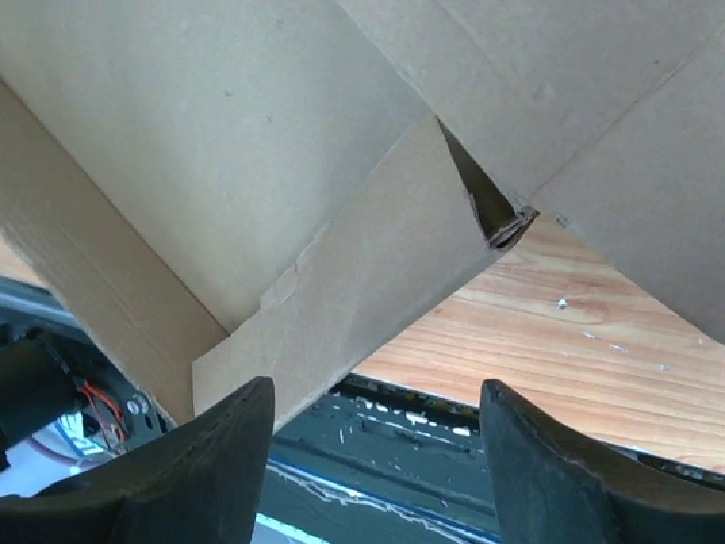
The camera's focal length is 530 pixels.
**How far does the hand have to reach forward to get level with the pale cardboard at pixel x=652, y=122 (cm)? Just the number.**
2.0

**Where does the pale cardboard at pixel x=652, y=122 sit, left or right, with respect to the gripper?**
right

